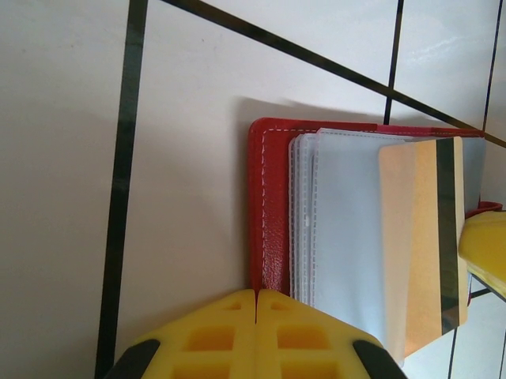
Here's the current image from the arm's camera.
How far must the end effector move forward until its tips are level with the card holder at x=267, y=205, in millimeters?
About 9 mm.

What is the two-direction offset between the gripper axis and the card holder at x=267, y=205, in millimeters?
Right by 3 mm, up by 29 mm.

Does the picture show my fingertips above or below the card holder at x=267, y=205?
Below.

